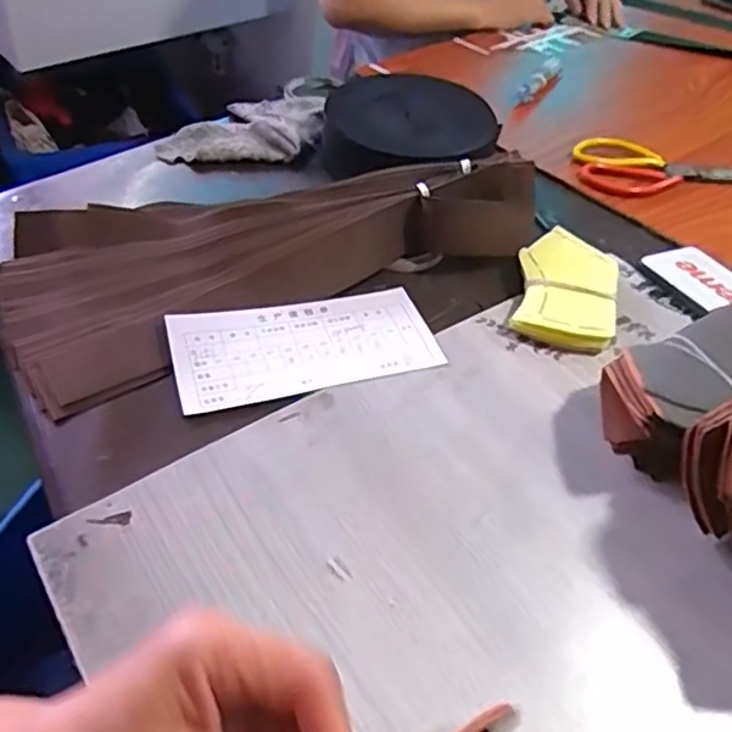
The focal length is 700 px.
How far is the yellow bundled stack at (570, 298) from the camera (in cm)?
61.6
